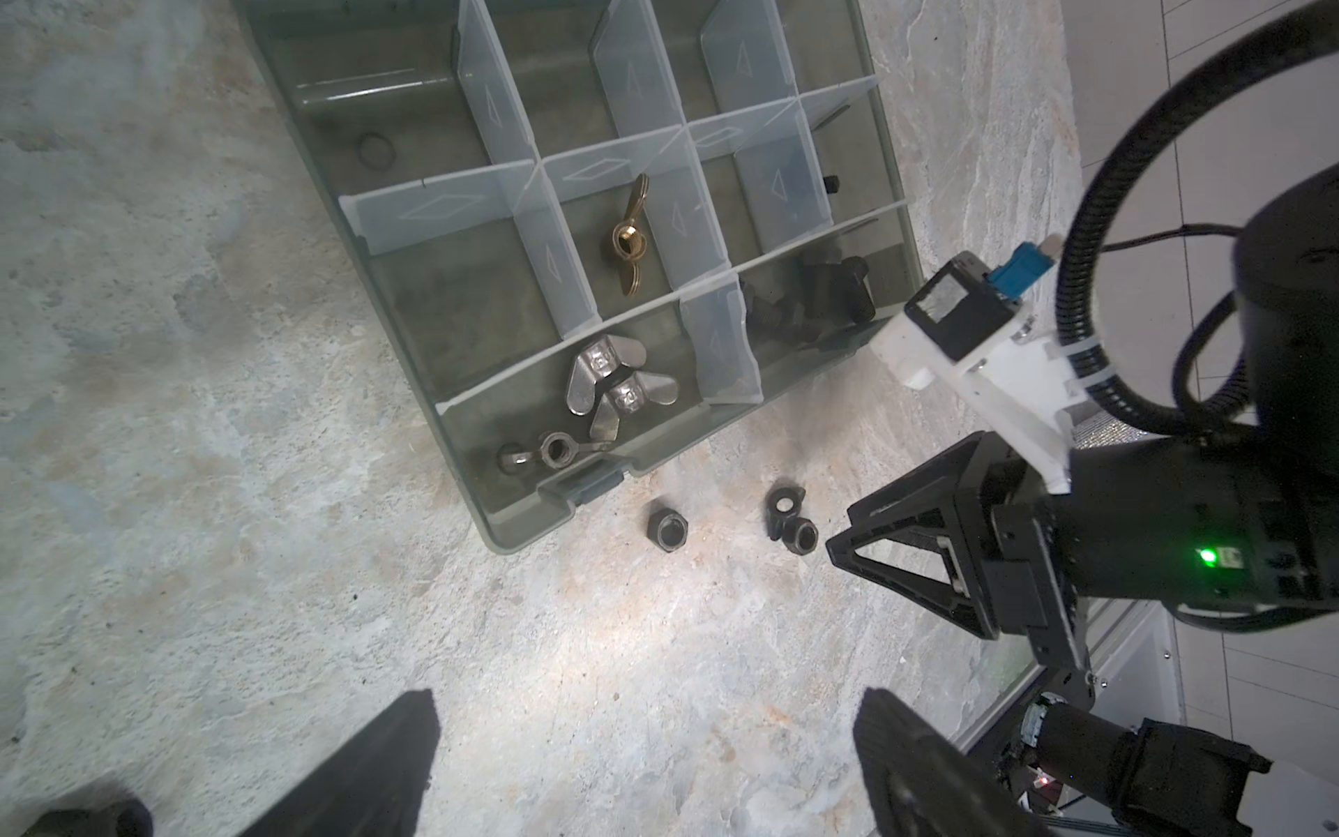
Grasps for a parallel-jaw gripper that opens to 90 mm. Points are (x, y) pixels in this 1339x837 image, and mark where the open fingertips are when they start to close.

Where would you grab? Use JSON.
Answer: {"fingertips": [[653, 566], [679, 492]]}

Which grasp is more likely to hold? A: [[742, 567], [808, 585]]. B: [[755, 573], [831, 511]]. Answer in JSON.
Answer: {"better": "B", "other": "misses"}

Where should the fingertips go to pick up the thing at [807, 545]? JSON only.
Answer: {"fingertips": [[759, 508], [822, 535]]}

